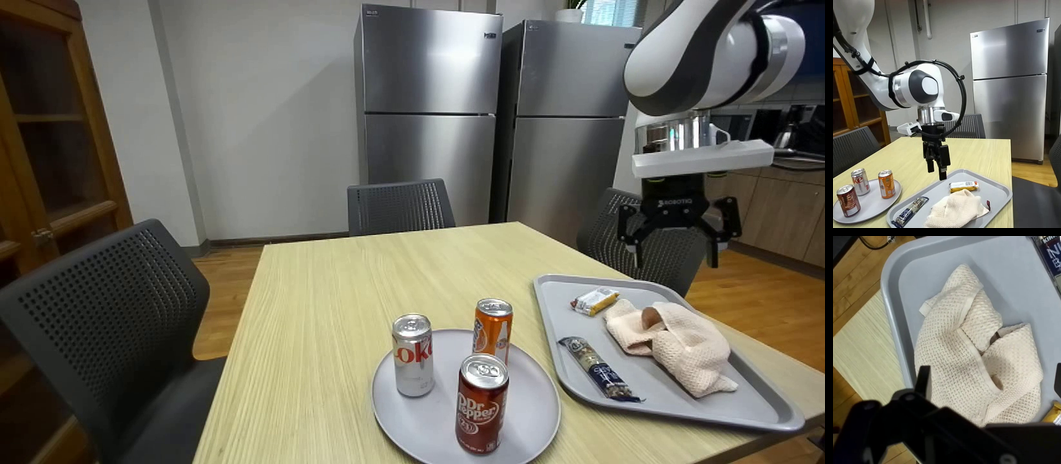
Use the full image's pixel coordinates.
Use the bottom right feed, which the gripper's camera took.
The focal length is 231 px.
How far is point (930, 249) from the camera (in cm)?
29.8
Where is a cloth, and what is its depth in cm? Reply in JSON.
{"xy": [948, 363], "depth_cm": 27.8}
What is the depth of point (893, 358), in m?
0.352
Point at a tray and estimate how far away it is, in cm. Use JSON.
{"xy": [1017, 277], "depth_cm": 29.4}
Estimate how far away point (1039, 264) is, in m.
0.286
